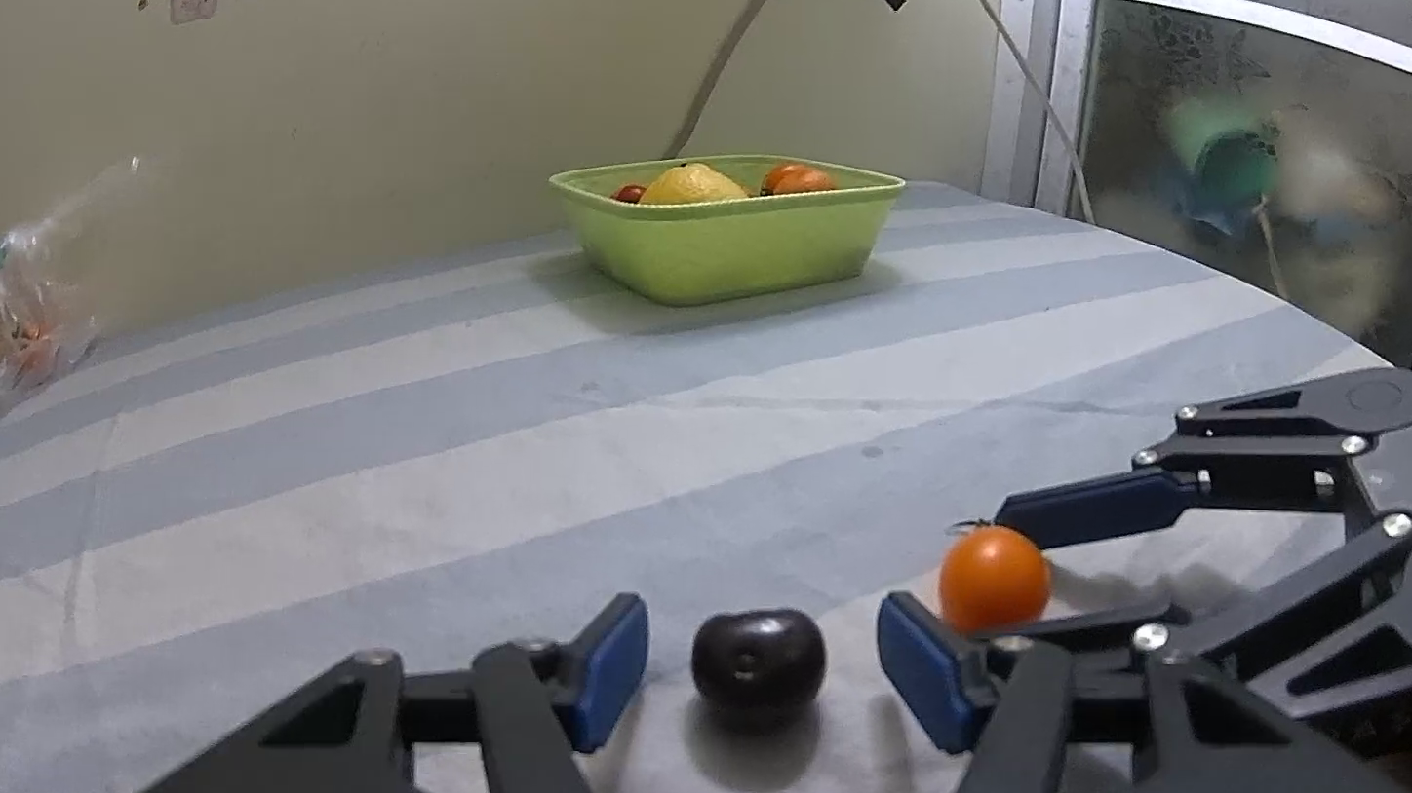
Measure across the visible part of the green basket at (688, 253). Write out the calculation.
Real span: about 17.4 cm
Opposite edges: (580, 239), (886, 217)
Span in the image = sqrt((886 - 580)^2 + (239 - 217)^2) = 307 px
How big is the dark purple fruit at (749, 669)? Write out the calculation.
Real span: about 2.8 cm
Opposite edges: (691, 669), (825, 669)
Span in the image = 825 - 691 = 134 px
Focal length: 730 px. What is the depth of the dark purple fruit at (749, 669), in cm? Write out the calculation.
Depth = focal length * real span / span in the image = 730 * 2.8 / 134 = 15.3 cm
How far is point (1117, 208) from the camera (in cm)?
72.4
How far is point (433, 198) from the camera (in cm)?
47.7
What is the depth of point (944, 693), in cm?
10.8
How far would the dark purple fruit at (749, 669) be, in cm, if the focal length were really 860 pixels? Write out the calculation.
Depth = focal length * real span / span in the image = 860 * 2.8 / 134 = 18.0 cm
